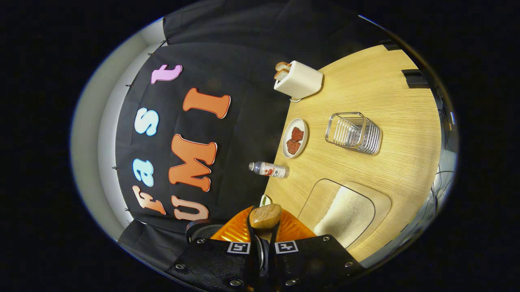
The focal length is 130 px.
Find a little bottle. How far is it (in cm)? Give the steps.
Location: (270, 169)
Endpoints: (248, 165), (288, 173)
Apparent size = √((288 - 248)² + (173 - 165)²) = 41 px
Real size ≈ 19.4 cm
Distance = focal length · real size / apparent size = 130 · 19.4 / 41 = 61.5 cm
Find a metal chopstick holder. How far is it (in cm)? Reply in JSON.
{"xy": [353, 133], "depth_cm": 30.0}
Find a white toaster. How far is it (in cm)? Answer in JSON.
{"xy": [298, 79], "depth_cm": 42.7}
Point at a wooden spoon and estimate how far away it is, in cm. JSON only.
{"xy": [266, 215], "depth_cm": 9.0}
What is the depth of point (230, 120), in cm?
77.9
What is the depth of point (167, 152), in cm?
70.0
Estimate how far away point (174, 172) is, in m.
0.724
